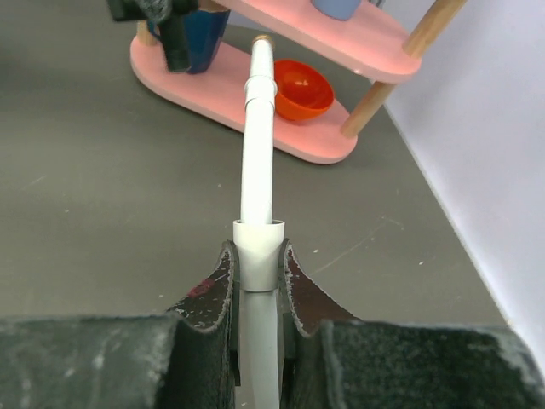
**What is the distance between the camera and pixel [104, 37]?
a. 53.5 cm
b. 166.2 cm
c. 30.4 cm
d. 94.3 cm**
a.

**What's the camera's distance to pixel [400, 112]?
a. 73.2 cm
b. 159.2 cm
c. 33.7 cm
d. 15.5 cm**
a.

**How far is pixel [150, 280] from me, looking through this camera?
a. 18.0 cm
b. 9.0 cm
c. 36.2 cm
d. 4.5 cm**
c.

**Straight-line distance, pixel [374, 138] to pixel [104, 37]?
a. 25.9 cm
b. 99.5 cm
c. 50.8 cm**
c.

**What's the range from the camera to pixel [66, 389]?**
3.0 cm

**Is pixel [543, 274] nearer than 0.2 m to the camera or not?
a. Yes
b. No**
b.

